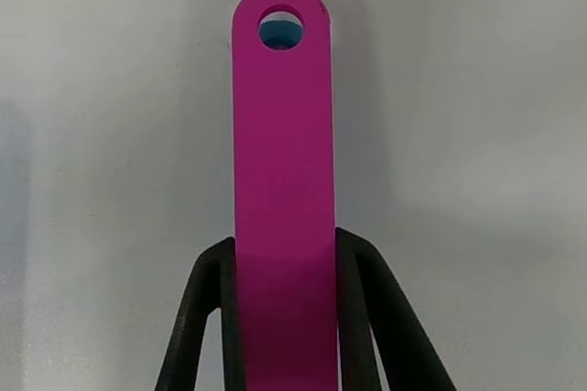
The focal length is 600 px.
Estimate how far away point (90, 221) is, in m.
0.139
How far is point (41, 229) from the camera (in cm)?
14.0
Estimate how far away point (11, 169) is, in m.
0.139
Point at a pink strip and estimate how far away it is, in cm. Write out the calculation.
Pixel: (283, 127)
Opposite edges: (236, 264), (335, 261)
Size in pixels = √((335 - 236)² + (264 - 261)²) = 99 px
Actual size ≈ 2.0 cm
Distance from the camera = focal length · actual size / size in pixels = 600 · 2.0 / 99 = 12.1 cm
